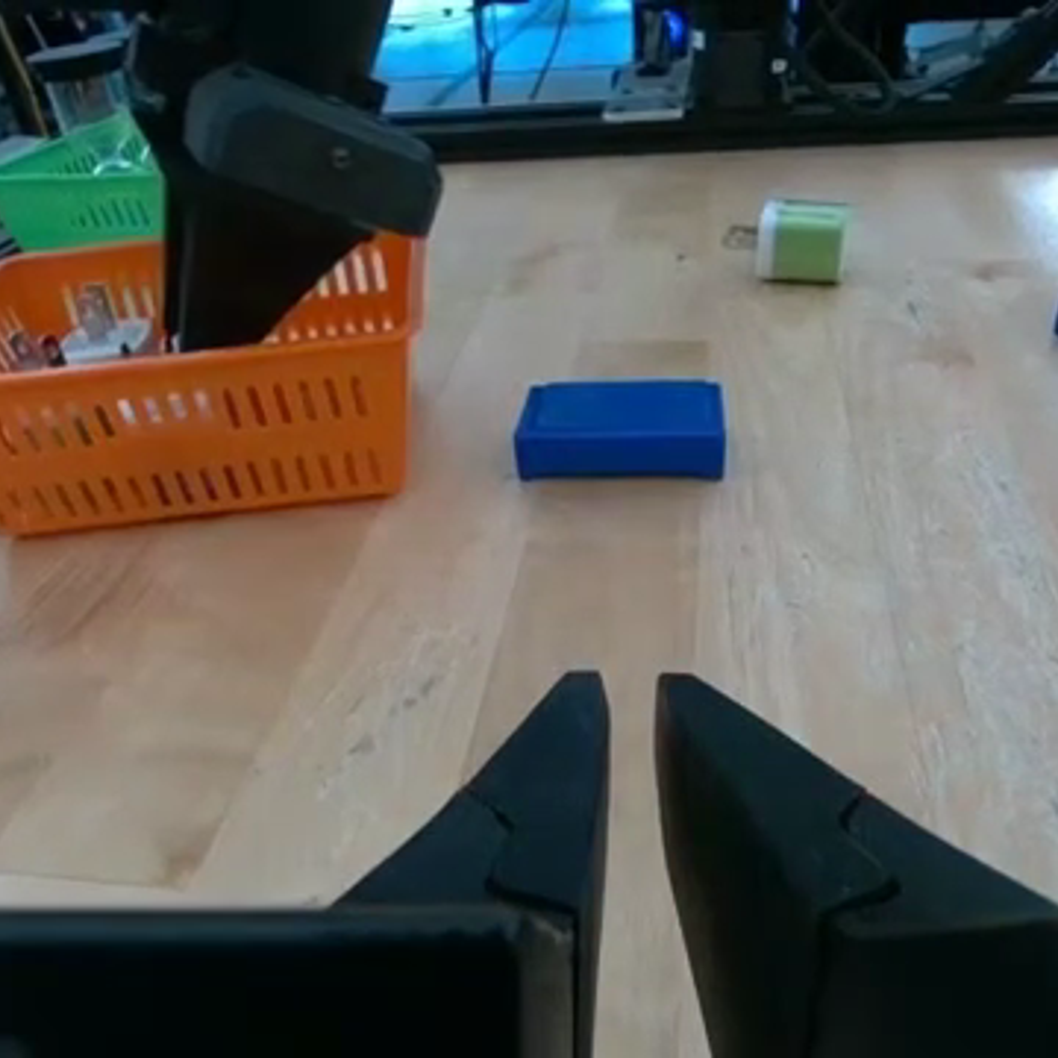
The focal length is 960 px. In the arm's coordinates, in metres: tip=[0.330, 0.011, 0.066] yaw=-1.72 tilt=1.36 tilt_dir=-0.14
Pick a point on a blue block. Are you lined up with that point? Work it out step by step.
Blue block: at (603, 427)
Going straight down, the gripper lands at: (637, 1053)
Error right in the picture ≈ 0.006 m (measured parallel to the ground, though from here the point appears left of the landing spot)
Error up in the picture ≈ 0.172 m
Picture right, in the arm's axes = (cos(yaw), sin(yaw)) = (cos(-1.72), sin(-1.72)) = (-0.149, -0.989)
Picture up, in the arm's axes = (-sin(yaw), cos(yaw)) = (0.989, -0.149)
Move = error right * picture right + error up * picture up = 0.006 * (-0.149, -0.989) + 0.172 * (0.989, -0.149) = (0.169, -0.032) m
New position = tip + move = (0.330, 0.011) + (0.169, -0.032) = (0.499, -0.021) m
Length of the move = sqrt(0.169^2 + (-0.032)^2) = 0.172 m
Lined up (within 0.02 m)? 0.172 >= 0.02, so no
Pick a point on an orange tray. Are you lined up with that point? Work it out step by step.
Orange tray: at (180, 436)
Going straight down, the gripper lands at: (637, 1053)
Error right in the picture ≈ -0.111 m
Error up in the picture ≈ 0.154 m
Picture right, in the arm's axes = (cos(yaw), sin(yaw)) = (cos(-1.72), sin(-1.72)) = (-0.149, -0.989)
Picture up, in the arm's axes = (-sin(yaw), cos(yaw)) = (0.989, -0.149)
Move = error right * picture right + error up * picture up = -0.111 * (-0.149, -0.989) + 0.154 * (0.989, -0.149) = (0.169, 0.087) m
New position = tip + move = (0.330, 0.011) + (0.169, 0.087) = (0.499, 0.098) m
Length of the move = sqrt(0.169^2 + 0.087^2) = 0.190 m
Lined up (within 0.02 m)? 0.190 >= 0.02, so no
